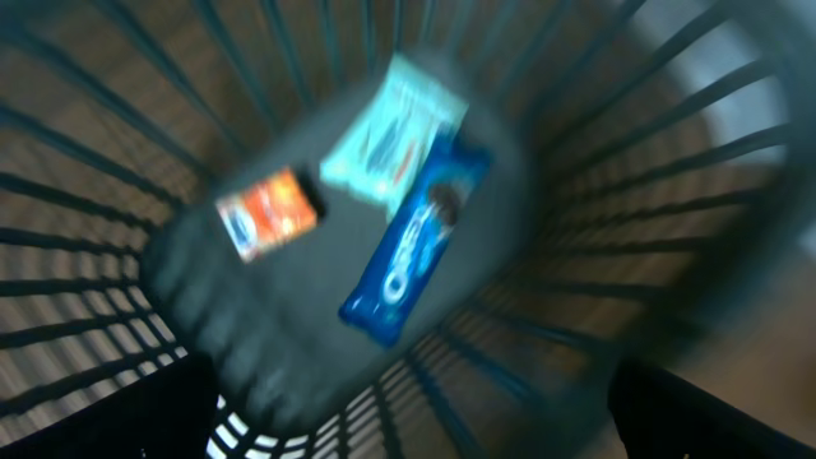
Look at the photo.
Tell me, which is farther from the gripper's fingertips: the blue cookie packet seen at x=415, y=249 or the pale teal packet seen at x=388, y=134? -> the pale teal packet
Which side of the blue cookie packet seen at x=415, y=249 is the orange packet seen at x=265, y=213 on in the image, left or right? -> left
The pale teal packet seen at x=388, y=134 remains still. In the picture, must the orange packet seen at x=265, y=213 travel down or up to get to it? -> up
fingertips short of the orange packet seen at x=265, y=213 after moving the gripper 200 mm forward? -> yep
